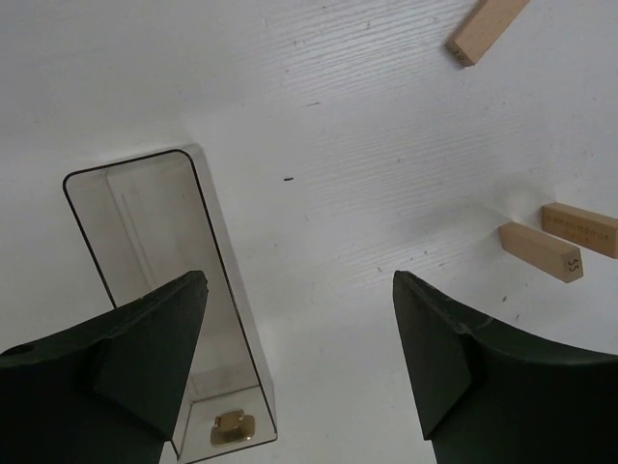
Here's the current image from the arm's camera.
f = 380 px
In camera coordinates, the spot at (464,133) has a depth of 305 millimetres.
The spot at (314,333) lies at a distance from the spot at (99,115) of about 243 millimetres.
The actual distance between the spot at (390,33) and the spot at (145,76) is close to 179 millimetres.
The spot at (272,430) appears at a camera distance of 295 millimetres.
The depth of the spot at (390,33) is 275 millimetres.
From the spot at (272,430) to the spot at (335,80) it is 272 millimetres.
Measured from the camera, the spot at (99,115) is 265 millimetres away.
